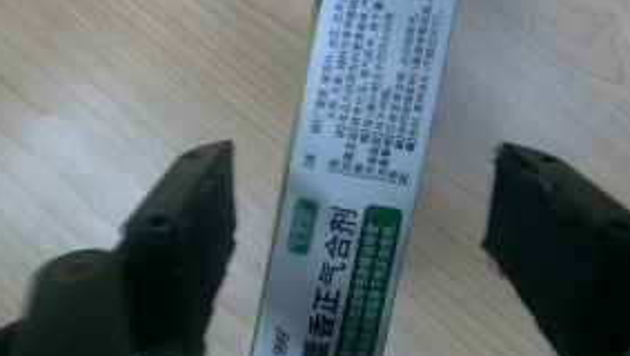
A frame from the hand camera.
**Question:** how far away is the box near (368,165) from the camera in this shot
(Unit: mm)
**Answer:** approx. 98 millimetres

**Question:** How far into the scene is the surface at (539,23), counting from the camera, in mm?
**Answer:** approx. 188 millimetres

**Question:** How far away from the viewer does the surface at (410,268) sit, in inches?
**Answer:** approx. 7.8 inches

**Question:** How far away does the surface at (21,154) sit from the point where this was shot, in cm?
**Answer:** approx. 18.6 centimetres

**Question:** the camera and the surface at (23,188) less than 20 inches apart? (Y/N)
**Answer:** Y

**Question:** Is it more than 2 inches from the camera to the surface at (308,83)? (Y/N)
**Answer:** Y

